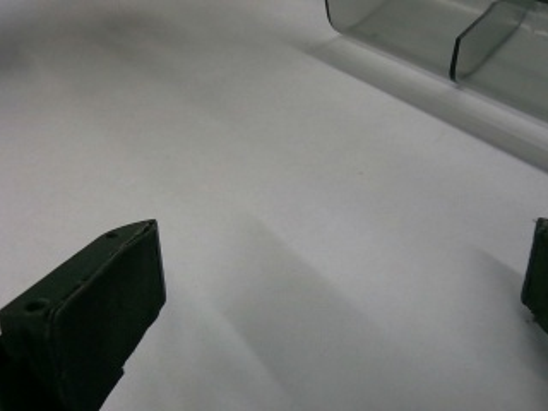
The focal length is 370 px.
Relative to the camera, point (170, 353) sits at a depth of 11.1 cm.
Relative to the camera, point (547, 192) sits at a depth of 10.7 cm.
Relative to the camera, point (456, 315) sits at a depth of 9.6 cm.
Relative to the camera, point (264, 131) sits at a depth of 14.9 cm.
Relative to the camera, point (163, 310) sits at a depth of 11.8 cm.
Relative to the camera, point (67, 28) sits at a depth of 23.2 cm.
